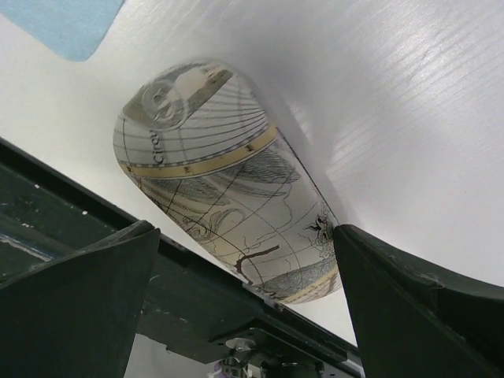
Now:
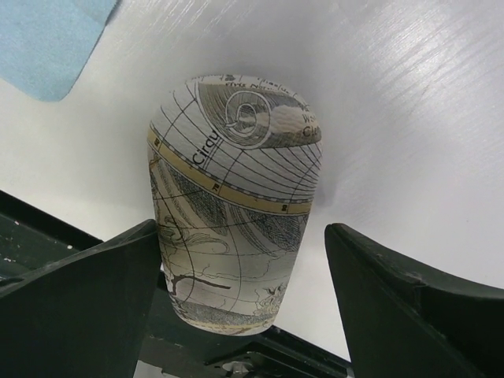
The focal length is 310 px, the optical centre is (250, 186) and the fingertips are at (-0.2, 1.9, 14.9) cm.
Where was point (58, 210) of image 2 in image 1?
[74, 174]
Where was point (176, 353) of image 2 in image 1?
[180, 329]
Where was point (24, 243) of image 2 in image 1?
[43, 208]
